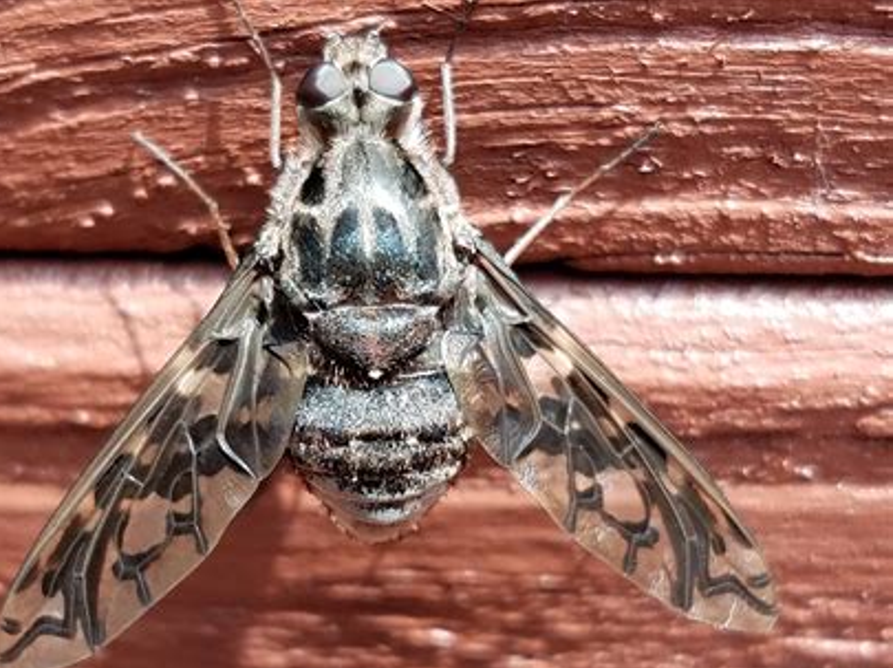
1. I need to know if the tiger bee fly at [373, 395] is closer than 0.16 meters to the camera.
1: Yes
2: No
1: Yes
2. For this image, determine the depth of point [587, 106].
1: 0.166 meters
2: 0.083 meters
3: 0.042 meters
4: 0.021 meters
2: 0.083 meters
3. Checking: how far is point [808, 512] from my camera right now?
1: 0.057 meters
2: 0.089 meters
2: 0.089 meters
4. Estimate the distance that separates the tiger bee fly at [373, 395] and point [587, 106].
0.012 meters.
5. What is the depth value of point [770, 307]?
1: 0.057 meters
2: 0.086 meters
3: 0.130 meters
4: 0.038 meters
2: 0.086 meters
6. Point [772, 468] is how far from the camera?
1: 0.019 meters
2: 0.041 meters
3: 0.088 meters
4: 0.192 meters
3: 0.088 meters
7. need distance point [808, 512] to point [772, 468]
0.002 meters.
